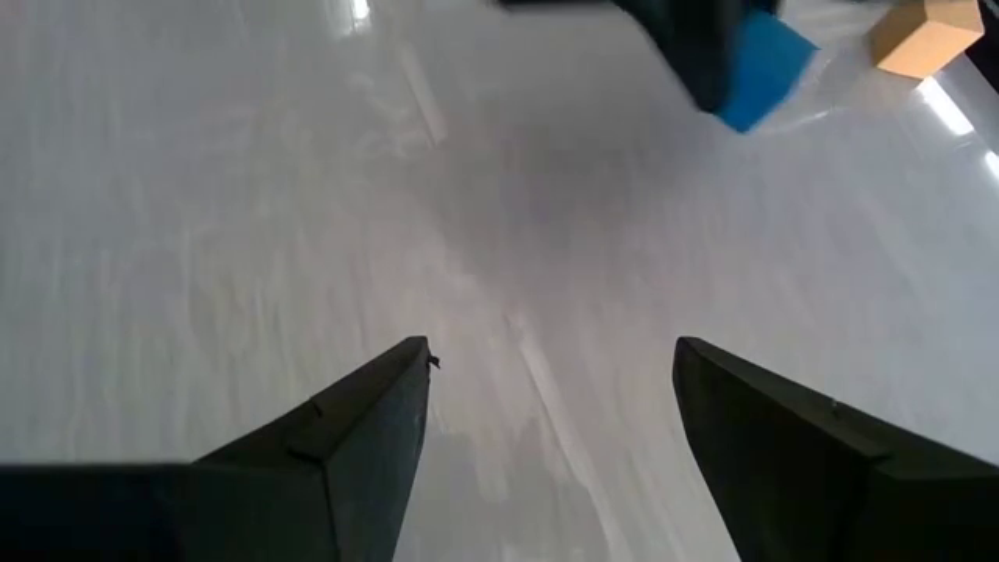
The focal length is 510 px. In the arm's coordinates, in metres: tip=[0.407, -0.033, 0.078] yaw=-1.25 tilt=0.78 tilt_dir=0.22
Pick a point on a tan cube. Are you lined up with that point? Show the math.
Tan cube: at (927, 30)
Going straight down, the gripper lands at: (507, 423)
Gap right in the picture ≈ 0.203 m
Gap up in the picture ≈ 0.186 m
Picture right, in the arm's axes = (cos(yaw), sin(yaw)) = (cos(-1.25), sin(-1.25)) = (0.315, -0.949)
Picture up, in the arm's axes = (-sin(yaw), cos(yaw)) = (0.949, 0.315)
Move = gap right × picture right + gap up × picture up = 0.203 × (0.315, -0.949) + 0.186 × (0.949, 0.315) = (0.240, -0.134) m
New position = tip + move = (0.407, -0.033) + (0.240, -0.134) = (0.647, -0.167) m
Length of the move = √(0.240² + (-0.134)²) = 0.275 m
Lined up (within 0.02 m)? 0.275 ≥ 0.02, so no
